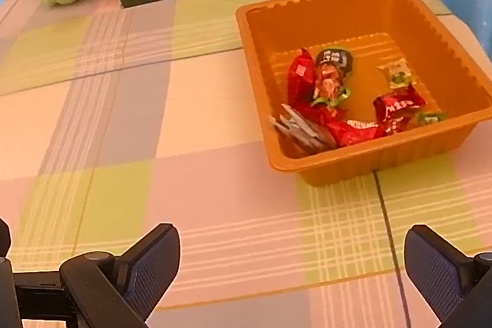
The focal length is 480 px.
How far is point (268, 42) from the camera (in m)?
0.576
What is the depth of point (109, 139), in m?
0.510
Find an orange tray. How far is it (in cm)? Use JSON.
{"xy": [380, 19], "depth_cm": 58.8}
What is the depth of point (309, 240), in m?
0.390
